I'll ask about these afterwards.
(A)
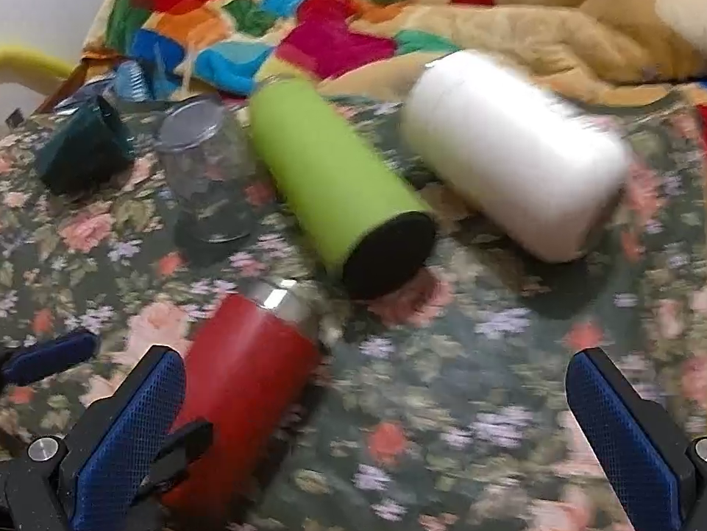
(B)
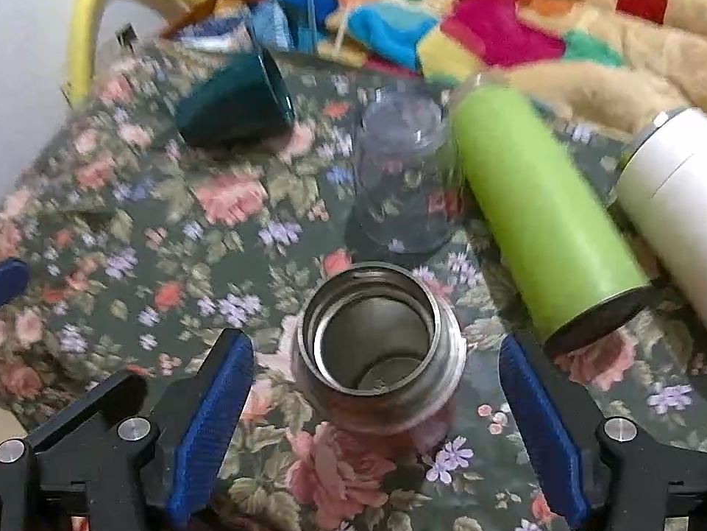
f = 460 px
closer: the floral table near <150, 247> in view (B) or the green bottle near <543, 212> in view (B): green bottle
